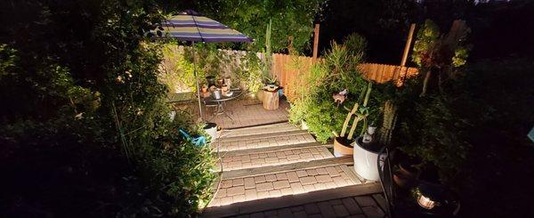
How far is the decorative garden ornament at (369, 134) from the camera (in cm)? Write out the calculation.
Edge pixels: (371, 125), (366, 143)
Actual size ≈ 30.5 cm
Apparent size = √((371 − 366)² + (143 − 125)²) = 19 px
Focal length ≈ 220 px
Depth = focal length × actual size ÷ apparent size = 220 × 30.5 ÷ 19 = 353.2 cm
